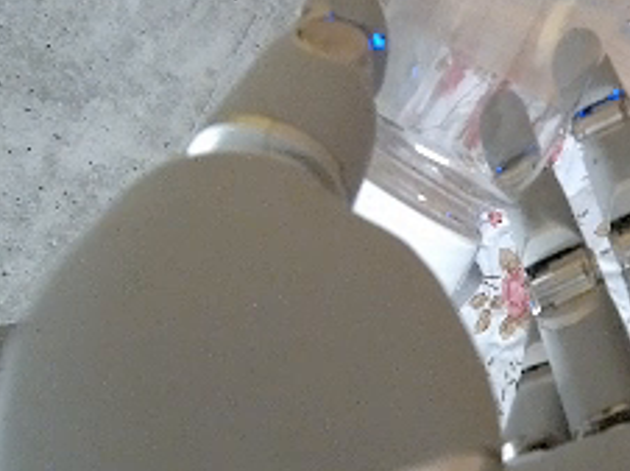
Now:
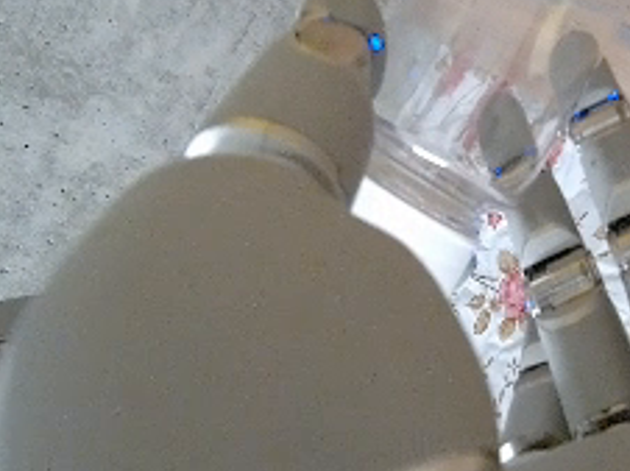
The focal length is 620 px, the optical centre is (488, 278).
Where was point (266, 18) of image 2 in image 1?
[266, 19]
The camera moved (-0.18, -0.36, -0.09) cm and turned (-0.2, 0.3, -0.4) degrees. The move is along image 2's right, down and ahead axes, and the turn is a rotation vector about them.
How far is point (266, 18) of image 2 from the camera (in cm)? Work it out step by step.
In image 1: (266, 19)
Lens distortion: small, but non-square pixels can throw off triangulation
Depth: about 72.6 cm
